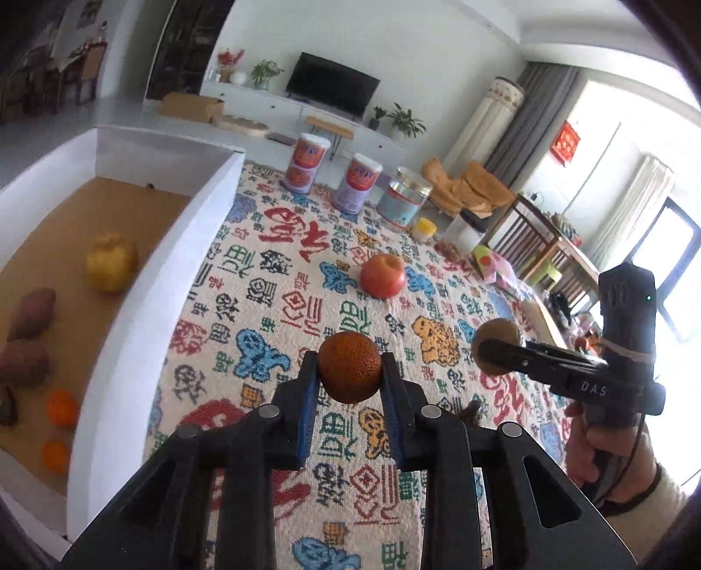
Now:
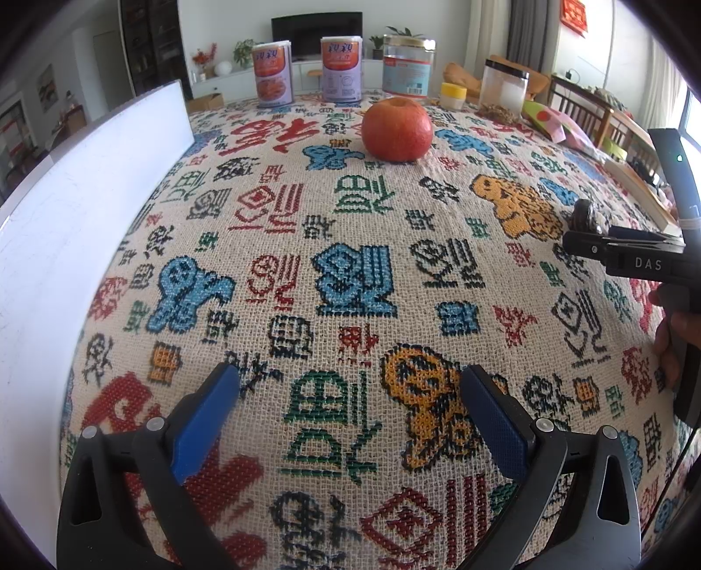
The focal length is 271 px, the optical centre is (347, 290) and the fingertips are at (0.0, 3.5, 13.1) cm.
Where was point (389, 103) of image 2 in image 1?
[385, 261]
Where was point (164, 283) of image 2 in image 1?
[242, 346]
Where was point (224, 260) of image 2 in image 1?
[282, 343]
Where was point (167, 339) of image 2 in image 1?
[252, 383]
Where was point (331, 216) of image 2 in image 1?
[338, 331]
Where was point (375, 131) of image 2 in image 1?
[373, 279]
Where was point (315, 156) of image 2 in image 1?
[328, 275]
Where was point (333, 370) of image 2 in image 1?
[339, 413]
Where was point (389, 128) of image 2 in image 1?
[382, 281]
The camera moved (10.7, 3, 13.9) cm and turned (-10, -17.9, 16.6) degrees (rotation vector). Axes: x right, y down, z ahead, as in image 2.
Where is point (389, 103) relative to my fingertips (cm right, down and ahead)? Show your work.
In image 1: (385, 261)
Lens distortion: too large to triangulate
Depth by eye ≈ 19.5 cm
Right of the camera ≈ 3.7 cm
Down from the camera ≈ -16.4 cm
Offset = (right, down, depth) − fingertips = (3.7, -16.4, 19.5) − (0.0, 3.5, 13.1) = (3.7, -19.9, 6.4) cm
If I closed now, would that point be between the fingertips? no
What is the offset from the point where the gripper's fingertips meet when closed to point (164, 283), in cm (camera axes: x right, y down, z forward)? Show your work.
In image 1: (242, 346)
Lens distortion: too large to triangulate
Depth by eye ≈ 14.4 cm
Right of the camera ≈ -11.6 cm
Down from the camera ≈ -0.4 cm
Offset = (right, down, depth) − fingertips = (-11.6, -0.4, 14.4) − (0.0, 3.5, 13.1) = (-11.6, -3.9, 1.3) cm
If I closed now, would that point be between the fingertips? no
